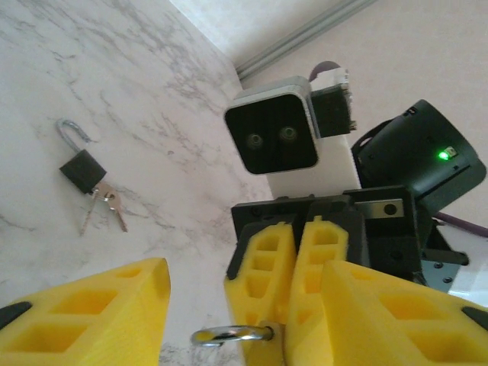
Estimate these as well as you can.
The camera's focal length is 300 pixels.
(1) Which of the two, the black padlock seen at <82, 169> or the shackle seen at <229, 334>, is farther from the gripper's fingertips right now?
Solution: The black padlock.
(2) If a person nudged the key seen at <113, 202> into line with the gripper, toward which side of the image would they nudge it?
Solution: Right.
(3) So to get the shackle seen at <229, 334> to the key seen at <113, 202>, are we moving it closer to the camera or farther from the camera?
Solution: Farther.
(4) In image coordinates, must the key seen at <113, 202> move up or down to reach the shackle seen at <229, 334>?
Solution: Down.
